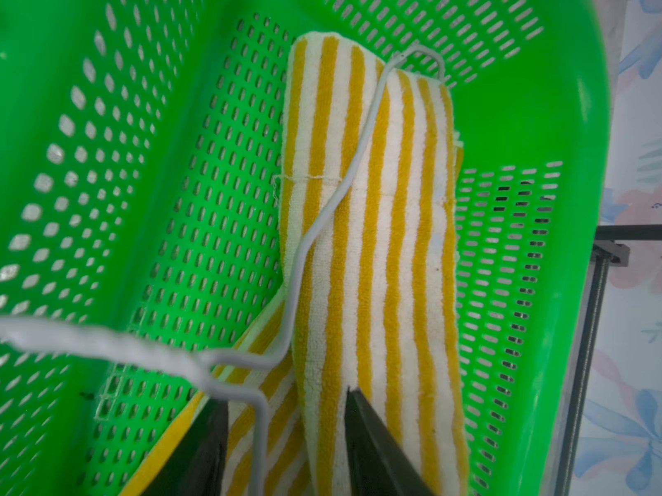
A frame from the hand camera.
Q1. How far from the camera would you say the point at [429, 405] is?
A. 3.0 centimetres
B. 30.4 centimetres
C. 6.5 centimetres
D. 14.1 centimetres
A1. D. 14.1 centimetres

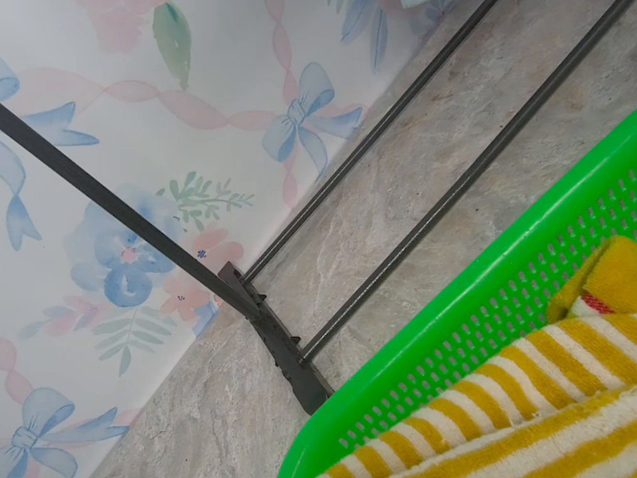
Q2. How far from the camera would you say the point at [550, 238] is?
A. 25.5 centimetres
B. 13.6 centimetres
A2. A. 25.5 centimetres

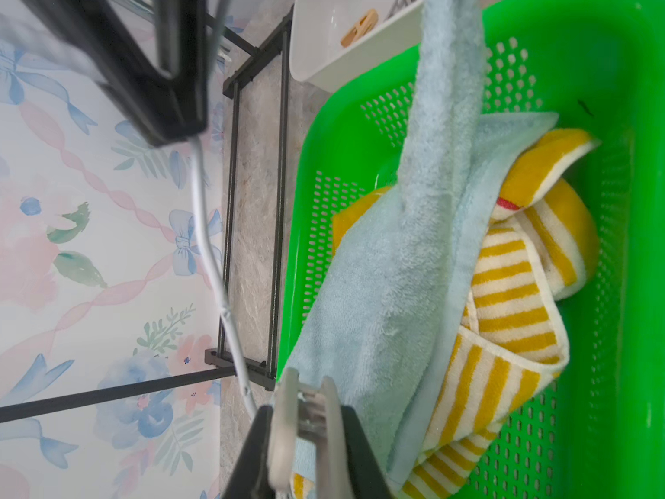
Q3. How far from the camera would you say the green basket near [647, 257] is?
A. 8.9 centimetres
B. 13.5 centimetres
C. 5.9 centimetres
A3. B. 13.5 centimetres

